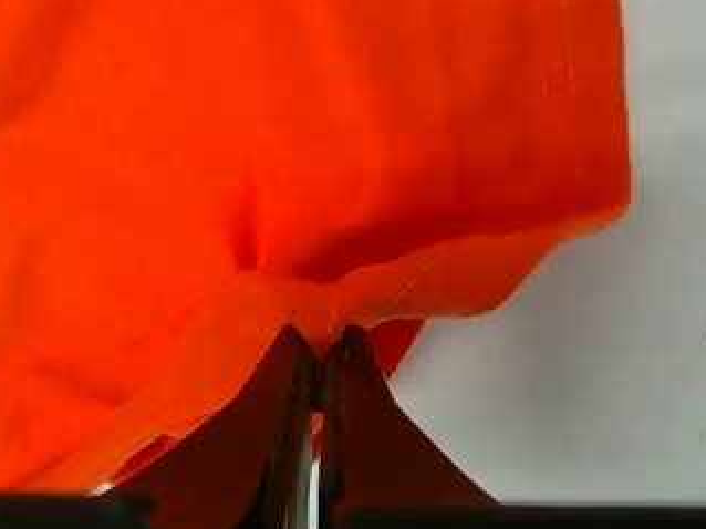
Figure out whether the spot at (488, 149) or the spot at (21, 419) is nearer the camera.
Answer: It looks like the spot at (488, 149) is nearer.
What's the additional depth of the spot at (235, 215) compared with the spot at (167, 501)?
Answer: Roughly 142 millimetres farther from the camera.
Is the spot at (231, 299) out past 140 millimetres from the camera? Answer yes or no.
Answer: Yes
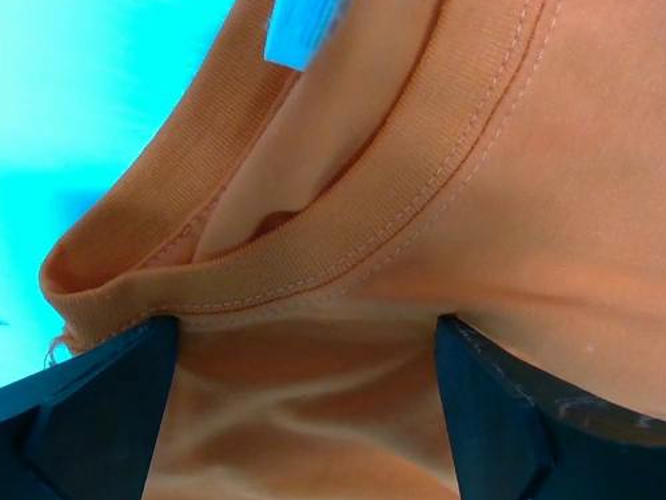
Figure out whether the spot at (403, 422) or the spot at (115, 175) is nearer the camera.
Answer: It looks like the spot at (115, 175) is nearer.
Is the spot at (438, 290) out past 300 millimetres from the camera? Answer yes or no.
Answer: No
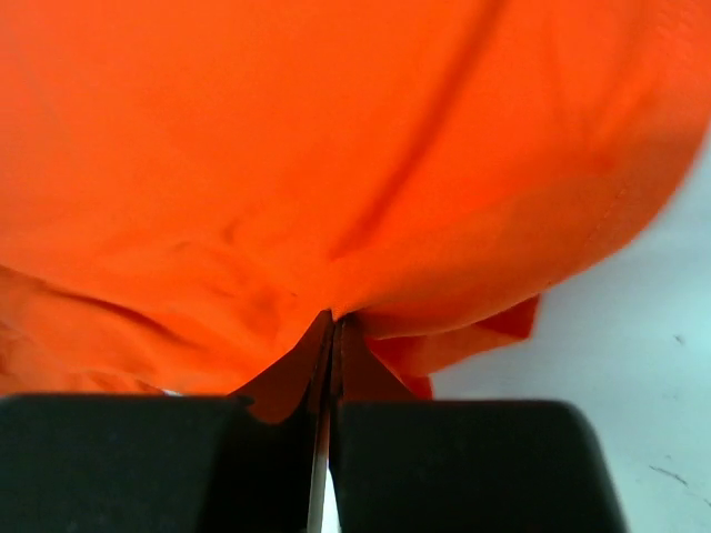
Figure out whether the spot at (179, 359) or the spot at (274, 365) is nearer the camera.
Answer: It looks like the spot at (274, 365) is nearer.
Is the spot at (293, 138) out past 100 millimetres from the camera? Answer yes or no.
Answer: Yes
